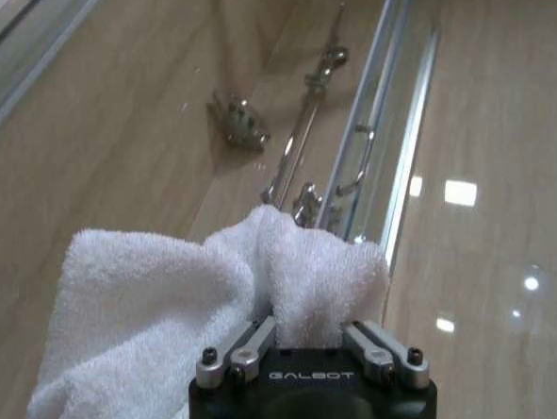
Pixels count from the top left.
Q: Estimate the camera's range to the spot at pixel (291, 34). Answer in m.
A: 1.503 m
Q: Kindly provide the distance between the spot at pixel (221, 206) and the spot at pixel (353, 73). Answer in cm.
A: 69.1 cm
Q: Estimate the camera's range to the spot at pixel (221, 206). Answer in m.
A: 1.302 m
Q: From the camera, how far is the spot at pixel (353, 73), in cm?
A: 125.6 cm
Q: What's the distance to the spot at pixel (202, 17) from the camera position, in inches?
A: 45.7 in
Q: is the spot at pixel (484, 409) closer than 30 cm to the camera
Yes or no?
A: No
